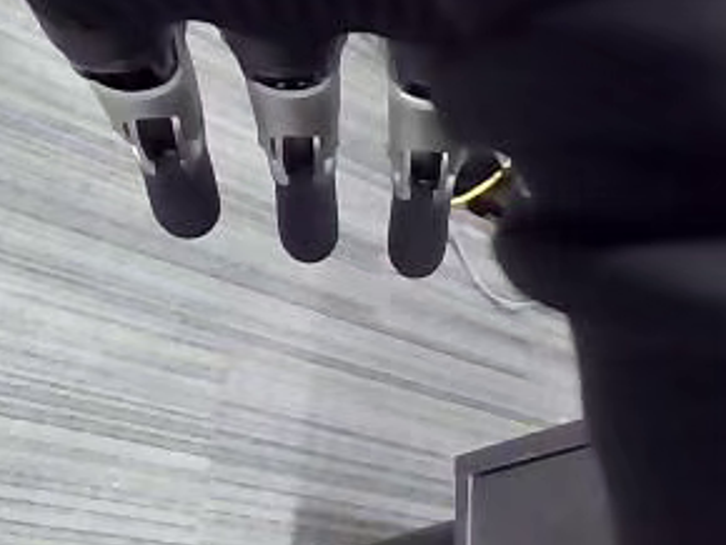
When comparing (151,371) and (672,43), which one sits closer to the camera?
(672,43)

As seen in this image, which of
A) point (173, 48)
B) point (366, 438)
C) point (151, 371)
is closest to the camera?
point (173, 48)

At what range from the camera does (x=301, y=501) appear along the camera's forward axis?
675mm

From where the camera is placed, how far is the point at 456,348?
0.835 m

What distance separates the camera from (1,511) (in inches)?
21.69

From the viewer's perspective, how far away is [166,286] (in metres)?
0.684

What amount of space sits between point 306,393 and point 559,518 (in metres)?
0.358

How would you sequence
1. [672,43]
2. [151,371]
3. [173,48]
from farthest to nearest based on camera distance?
[151,371] > [173,48] > [672,43]

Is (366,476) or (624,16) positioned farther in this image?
(366,476)

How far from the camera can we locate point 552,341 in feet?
3.006

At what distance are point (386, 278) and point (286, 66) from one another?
0.706 m

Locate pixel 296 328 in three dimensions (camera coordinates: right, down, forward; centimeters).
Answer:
(-6.3, 5.7, 73.7)

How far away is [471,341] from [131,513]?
417mm

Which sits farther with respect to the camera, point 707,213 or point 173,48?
point 173,48

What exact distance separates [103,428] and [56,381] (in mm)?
53

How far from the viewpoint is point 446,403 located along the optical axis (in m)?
0.800

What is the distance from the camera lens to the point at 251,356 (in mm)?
702

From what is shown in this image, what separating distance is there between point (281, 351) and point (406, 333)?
0.153m

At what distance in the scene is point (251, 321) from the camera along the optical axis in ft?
2.348

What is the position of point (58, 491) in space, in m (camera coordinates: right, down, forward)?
(-0.231, 0.169, 0.575)

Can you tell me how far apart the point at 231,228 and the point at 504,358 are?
34.9 cm

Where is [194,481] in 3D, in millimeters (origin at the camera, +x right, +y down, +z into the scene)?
(-142, 178, 631)

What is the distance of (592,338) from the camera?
5.0 cm
